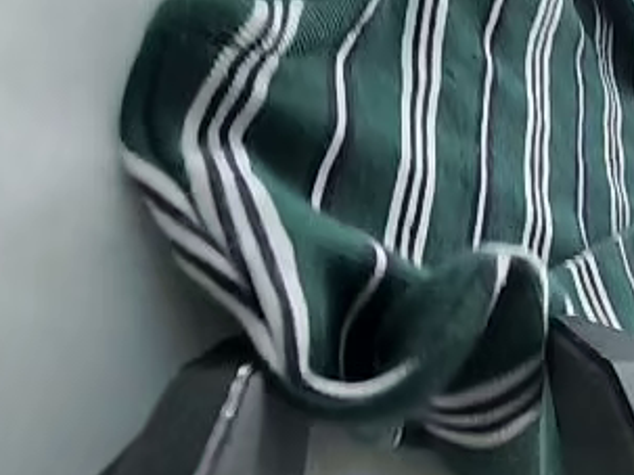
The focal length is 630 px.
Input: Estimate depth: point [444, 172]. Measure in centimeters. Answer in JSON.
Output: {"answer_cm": 13.4}
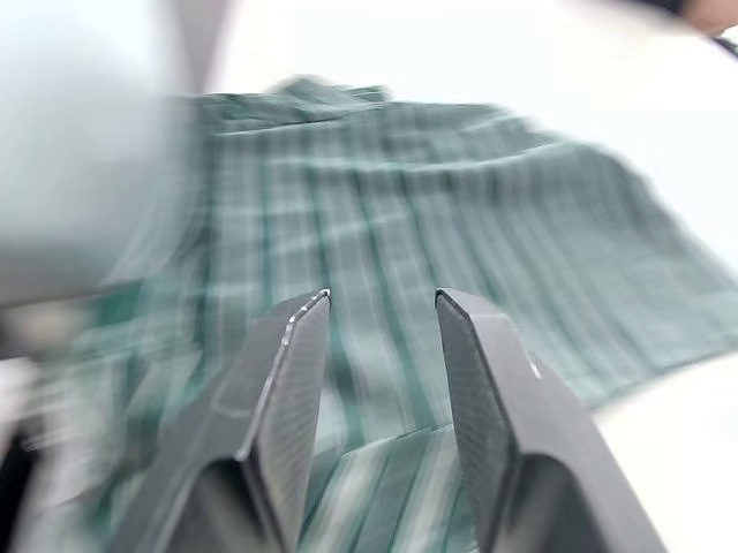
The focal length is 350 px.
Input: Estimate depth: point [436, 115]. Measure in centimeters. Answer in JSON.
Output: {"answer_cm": 35.7}
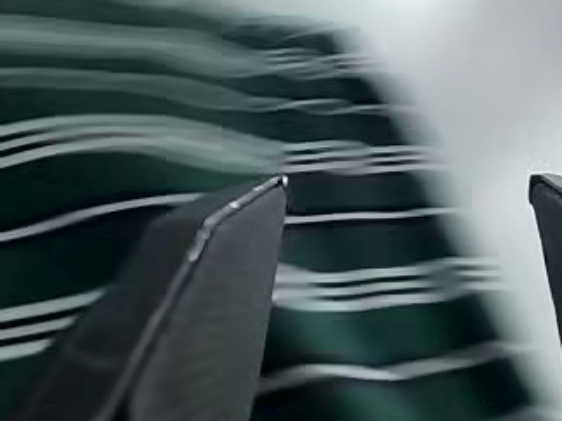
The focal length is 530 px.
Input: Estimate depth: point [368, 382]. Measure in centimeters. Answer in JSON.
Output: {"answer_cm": 14.1}
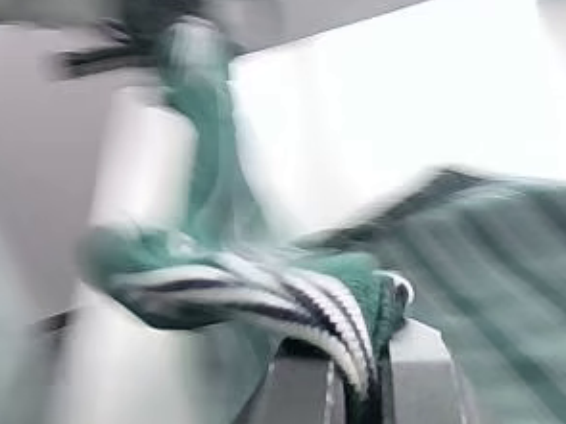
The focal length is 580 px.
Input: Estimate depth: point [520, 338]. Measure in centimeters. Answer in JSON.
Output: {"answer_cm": 24.0}
